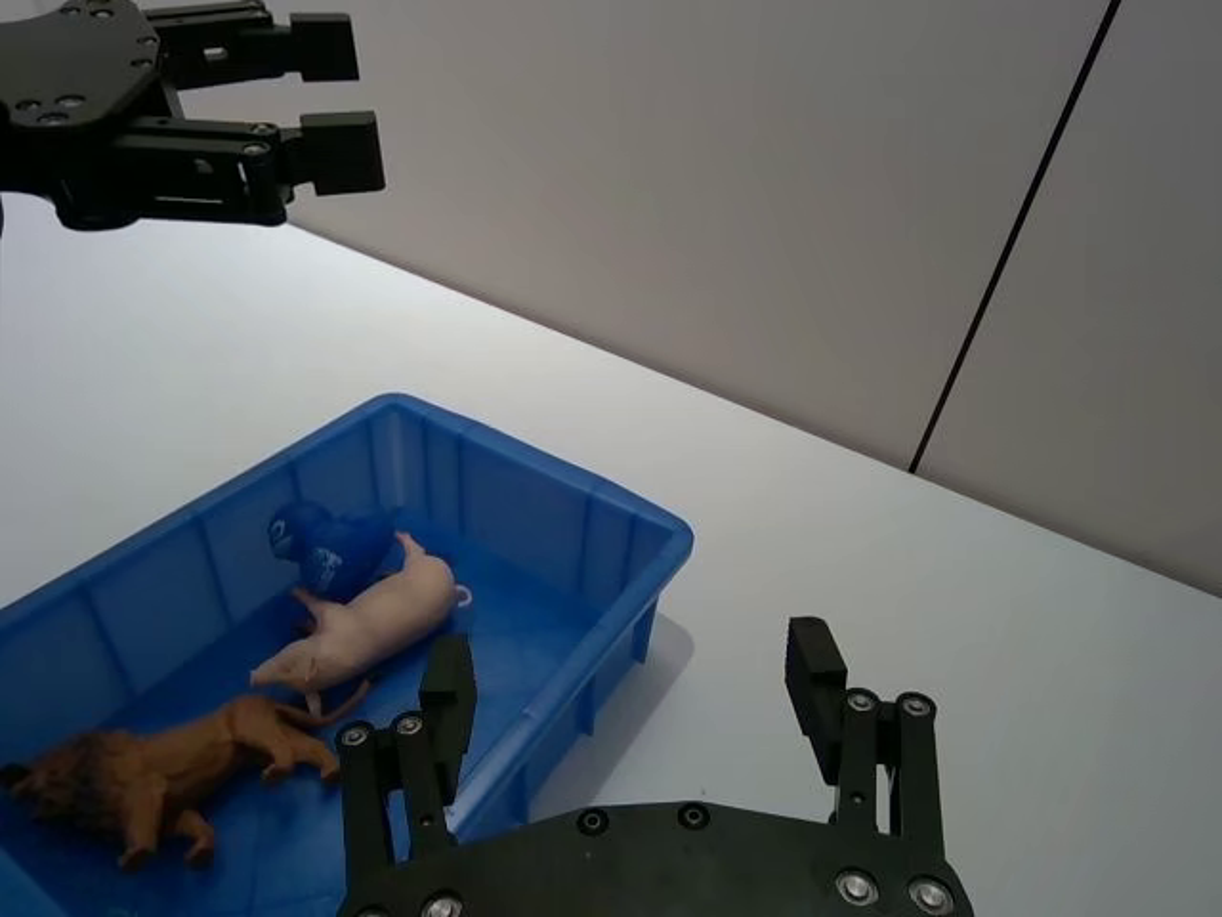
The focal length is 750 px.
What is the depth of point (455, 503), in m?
0.392
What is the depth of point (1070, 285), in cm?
40.9
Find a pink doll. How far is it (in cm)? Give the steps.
Position in the image: (363, 629)
Opposite edges: (267, 687), (436, 556)
Apparent size = sqrt((436 - 267)**2 + (687 - 556)**2) = 214 px
Physical size ~ 8.9 cm
Depth = focal length * physical size / apparent size = 750 * 8.9 / 214 = 31.2 cm
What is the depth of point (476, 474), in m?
0.373
